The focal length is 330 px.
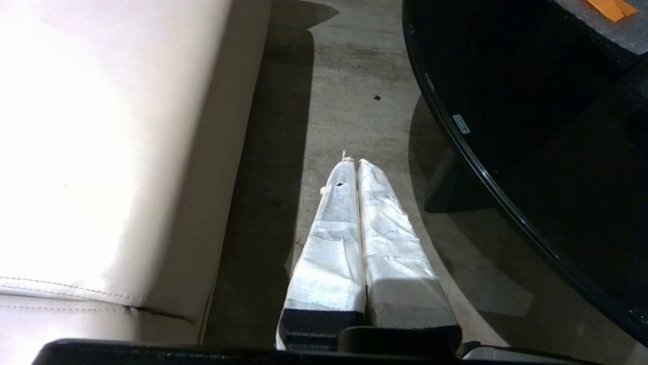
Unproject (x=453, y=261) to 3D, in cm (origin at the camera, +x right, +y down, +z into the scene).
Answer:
(29.1, 16.8, 74.0)

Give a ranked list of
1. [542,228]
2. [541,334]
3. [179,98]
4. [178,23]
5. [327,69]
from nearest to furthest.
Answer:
[542,228] < [179,98] < [178,23] < [541,334] < [327,69]

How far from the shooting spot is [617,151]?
1.209 feet

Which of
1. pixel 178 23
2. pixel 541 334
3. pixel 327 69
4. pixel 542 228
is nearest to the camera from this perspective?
pixel 542 228

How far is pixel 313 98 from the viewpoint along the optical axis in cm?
93.2

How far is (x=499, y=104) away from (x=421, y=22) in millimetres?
153

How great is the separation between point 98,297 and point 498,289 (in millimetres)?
738

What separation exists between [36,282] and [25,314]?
0.023 meters

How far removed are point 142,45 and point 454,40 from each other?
1.243ft

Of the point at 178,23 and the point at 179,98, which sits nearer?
the point at 179,98

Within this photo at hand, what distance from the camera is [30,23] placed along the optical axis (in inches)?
14.32

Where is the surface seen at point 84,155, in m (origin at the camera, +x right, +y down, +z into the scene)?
(-0.223, -0.030, 0.306)

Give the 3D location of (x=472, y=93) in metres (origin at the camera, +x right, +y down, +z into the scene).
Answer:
(0.174, -0.111, 0.387)

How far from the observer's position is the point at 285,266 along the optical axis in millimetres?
708

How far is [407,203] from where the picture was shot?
31.46 inches

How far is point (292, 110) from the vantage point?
907mm

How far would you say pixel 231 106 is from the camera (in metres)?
0.492

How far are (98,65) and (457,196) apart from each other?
0.639m

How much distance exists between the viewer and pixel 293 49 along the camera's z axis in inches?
39.96

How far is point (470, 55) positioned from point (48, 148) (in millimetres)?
474

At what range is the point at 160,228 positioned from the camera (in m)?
0.302

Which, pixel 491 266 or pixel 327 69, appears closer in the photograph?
pixel 491 266
